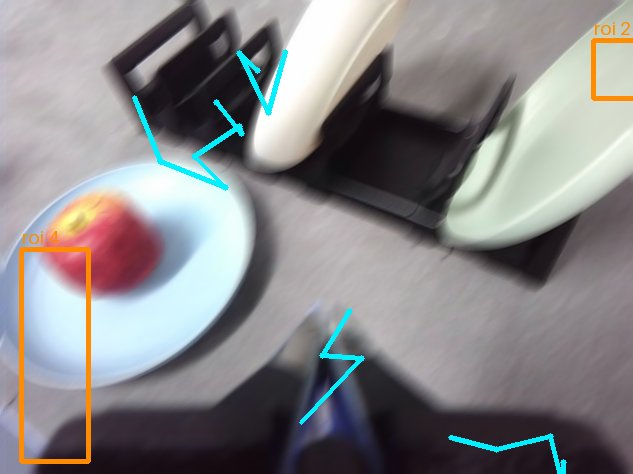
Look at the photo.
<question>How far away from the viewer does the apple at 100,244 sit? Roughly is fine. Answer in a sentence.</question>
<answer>It's about 0.30 m away.</answer>
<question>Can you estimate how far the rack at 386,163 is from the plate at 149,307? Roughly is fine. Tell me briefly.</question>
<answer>Around 0.23 m.</answer>
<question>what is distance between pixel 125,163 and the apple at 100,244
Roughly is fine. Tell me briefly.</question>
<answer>Just about 0.17 m.</answer>
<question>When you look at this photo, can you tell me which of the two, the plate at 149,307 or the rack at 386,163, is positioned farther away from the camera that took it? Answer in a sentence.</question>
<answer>The farther one is the rack.</answer>
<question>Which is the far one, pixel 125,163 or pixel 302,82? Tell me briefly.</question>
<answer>Pixel 125,163, by depth.</answer>
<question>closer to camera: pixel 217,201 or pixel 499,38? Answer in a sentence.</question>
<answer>Pixel 217,201 sits closer.</answer>
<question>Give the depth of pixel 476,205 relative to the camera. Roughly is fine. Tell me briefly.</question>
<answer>Around 0.33 m.</answer>
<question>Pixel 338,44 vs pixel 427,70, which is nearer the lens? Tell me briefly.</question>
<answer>Closer: pixel 338,44</answer>
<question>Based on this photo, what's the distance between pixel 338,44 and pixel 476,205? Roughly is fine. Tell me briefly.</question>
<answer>About 0.16 m.</answer>
